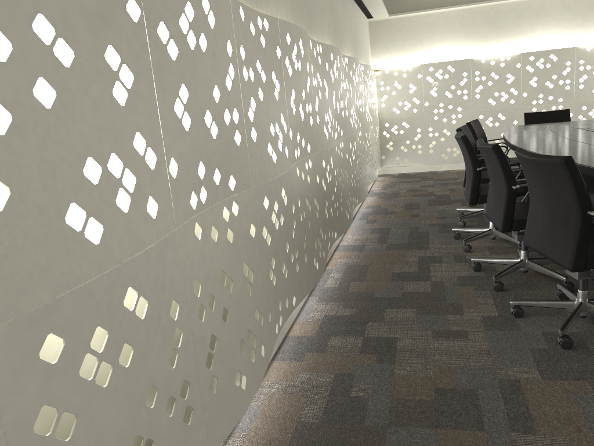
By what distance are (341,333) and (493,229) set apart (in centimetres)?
164

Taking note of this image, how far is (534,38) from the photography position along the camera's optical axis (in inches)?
250

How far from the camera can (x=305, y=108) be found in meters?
2.74

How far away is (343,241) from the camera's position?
3.92m

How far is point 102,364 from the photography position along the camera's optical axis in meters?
1.07

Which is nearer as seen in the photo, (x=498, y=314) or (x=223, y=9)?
(x=223, y=9)

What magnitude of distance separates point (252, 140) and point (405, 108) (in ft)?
17.9

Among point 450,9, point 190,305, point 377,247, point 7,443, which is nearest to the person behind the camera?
point 7,443

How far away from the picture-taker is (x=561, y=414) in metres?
1.62

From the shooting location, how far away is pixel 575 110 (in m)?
6.32

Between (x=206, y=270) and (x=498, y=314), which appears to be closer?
(x=206, y=270)

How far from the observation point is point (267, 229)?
1970 millimetres

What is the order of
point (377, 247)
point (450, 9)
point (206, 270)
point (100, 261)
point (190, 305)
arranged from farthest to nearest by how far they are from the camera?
1. point (450, 9)
2. point (377, 247)
3. point (206, 270)
4. point (190, 305)
5. point (100, 261)

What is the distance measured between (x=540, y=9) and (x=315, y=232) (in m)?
5.23

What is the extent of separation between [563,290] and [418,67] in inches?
190

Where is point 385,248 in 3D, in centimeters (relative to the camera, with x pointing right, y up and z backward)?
(62, -18, -362)

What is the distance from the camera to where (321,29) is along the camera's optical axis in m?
3.53

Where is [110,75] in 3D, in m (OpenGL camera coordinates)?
(-0.38, 0.30, -1.03)

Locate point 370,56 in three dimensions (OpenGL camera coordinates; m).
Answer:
(0.97, 2.19, -6.79)

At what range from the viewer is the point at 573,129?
13.0 feet

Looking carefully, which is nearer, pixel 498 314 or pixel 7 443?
pixel 7 443

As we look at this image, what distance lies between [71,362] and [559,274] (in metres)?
2.41

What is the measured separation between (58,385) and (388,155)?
6.46 meters
